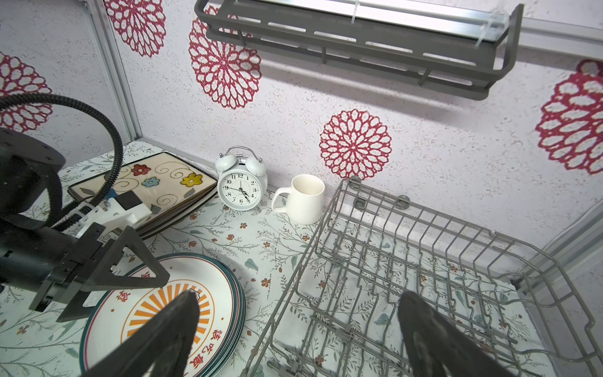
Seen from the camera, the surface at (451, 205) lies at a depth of 492 mm.
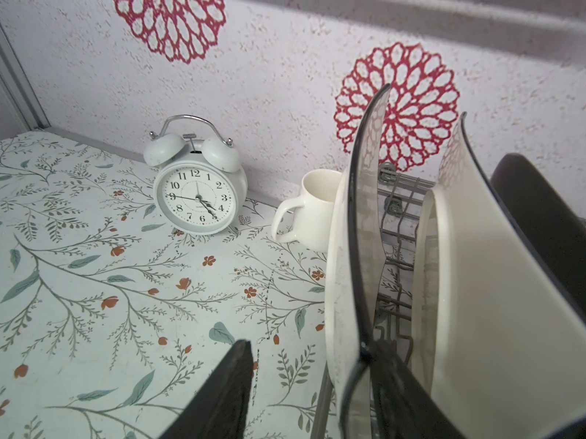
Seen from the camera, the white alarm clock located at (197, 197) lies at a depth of 334 mm.
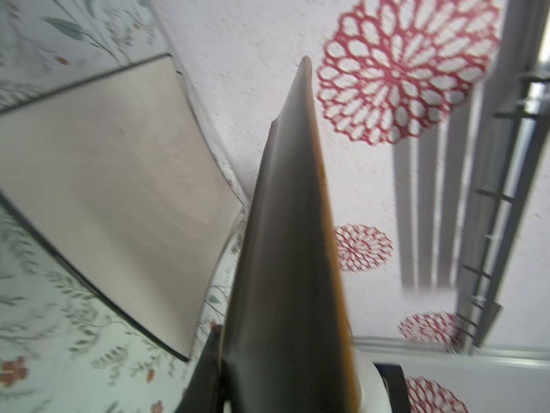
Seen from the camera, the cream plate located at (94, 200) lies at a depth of 166 mm.
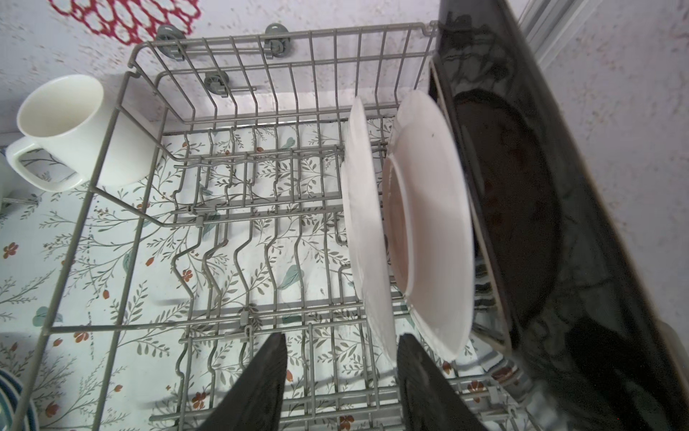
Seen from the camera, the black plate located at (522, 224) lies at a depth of 81 mm.
